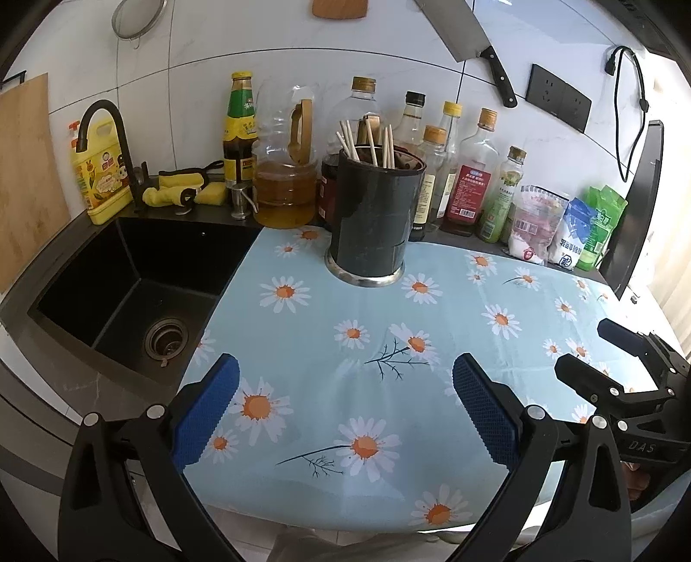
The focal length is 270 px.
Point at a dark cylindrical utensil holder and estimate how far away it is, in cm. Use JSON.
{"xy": [375, 199], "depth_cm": 28.0}
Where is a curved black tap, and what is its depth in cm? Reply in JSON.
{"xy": [137, 186], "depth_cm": 43.3}
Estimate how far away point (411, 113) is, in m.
0.361
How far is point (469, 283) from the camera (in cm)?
38.6
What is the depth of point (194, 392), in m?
0.075
